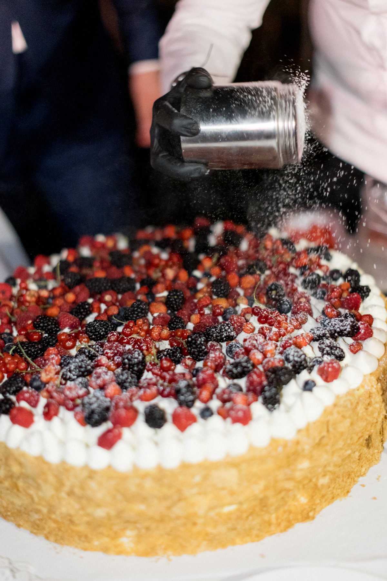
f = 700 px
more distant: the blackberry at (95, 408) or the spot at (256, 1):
The spot at (256, 1).
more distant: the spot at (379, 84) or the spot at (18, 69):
The spot at (18, 69).
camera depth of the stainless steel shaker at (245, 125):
20 inches.
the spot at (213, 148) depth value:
21 inches.
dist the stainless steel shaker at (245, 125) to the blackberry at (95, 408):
9 inches.
